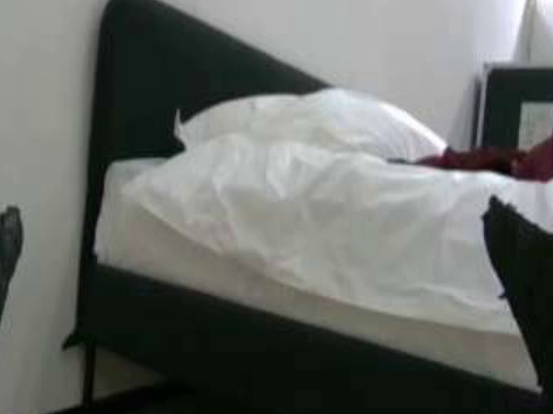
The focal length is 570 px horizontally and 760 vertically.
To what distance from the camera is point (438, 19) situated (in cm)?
364.7

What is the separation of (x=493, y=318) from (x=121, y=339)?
84.0 centimetres

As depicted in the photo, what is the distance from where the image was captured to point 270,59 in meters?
1.947

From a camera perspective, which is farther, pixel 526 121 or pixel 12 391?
pixel 526 121

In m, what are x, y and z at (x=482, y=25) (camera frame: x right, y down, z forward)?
(1.528, -1.028, 4.538)

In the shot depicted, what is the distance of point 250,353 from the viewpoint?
1.125m

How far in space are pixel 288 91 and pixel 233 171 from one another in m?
0.920

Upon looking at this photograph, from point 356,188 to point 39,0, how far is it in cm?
77.1

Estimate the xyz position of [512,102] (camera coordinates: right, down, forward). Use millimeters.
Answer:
(1696, -569, 4391)

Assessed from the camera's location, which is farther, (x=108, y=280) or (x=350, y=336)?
(x=108, y=280)

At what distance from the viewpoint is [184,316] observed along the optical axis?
1.218m

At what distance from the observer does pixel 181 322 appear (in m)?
1.222

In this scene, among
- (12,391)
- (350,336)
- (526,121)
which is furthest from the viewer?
(526,121)

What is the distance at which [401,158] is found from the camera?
150.1 centimetres

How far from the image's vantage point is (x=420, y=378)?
94.1 centimetres

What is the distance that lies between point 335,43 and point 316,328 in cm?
161.8

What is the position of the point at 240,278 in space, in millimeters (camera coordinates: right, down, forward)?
(-73, 107, 1122)

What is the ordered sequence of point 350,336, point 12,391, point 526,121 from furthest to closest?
point 526,121 > point 12,391 > point 350,336

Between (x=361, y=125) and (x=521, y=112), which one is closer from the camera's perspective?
(x=361, y=125)

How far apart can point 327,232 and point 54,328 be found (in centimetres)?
73.0

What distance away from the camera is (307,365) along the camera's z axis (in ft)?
3.463

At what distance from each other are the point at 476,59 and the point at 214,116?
345.1cm

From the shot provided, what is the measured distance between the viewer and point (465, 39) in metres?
4.165
